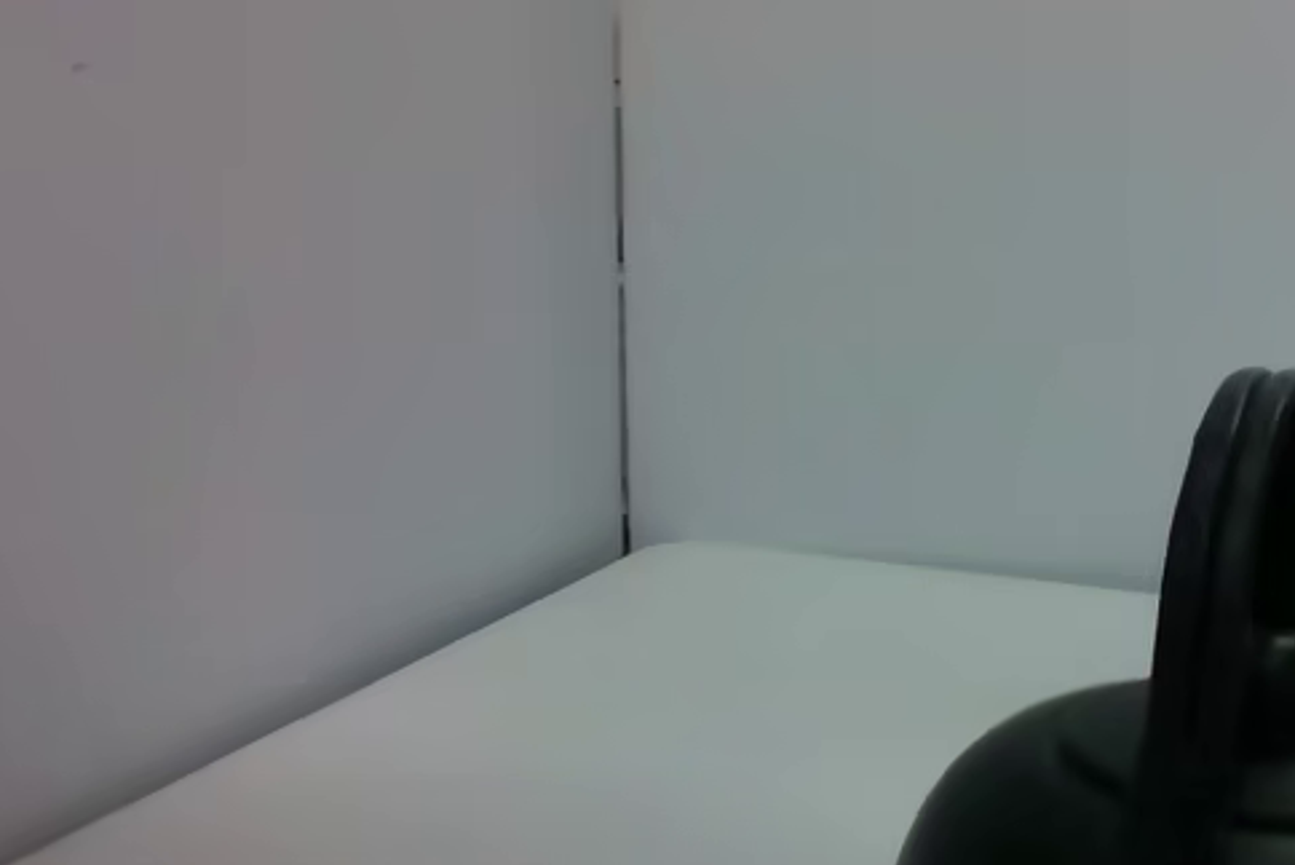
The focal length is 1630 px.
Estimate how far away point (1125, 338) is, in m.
0.706
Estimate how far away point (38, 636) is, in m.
0.460
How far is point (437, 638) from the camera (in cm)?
65.7
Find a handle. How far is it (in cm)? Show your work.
Position in the image: (1258, 520)
Edge pixels: (1217, 830), (1280, 374)
Size in the image = sqrt((1280 - 1217)^2 + (830 - 374)^2) = 460 px
True size: about 8.1 cm
Distance from the camera = focal length * true size / size in the image = 1630 * 8.1 / 460 = 28.7 cm
